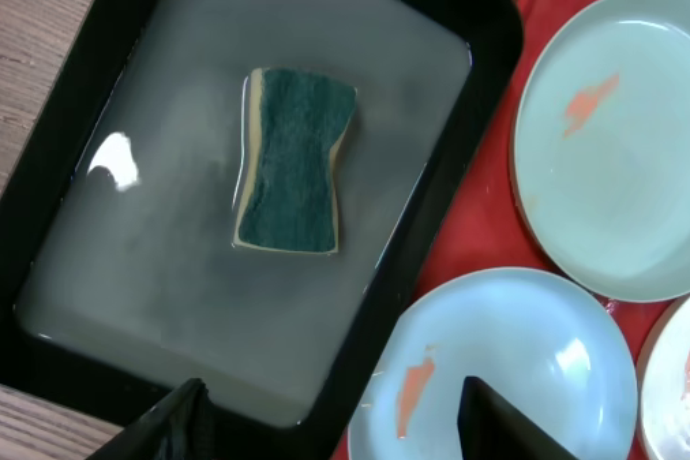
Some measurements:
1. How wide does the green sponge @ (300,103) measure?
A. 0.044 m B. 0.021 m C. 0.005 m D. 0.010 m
A. 0.044 m
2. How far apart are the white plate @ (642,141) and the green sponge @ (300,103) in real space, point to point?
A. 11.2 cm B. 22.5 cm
B. 22.5 cm
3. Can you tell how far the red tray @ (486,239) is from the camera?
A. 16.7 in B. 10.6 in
B. 10.6 in
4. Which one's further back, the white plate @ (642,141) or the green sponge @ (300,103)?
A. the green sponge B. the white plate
B. the white plate
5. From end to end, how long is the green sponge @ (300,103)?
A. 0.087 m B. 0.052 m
A. 0.087 m
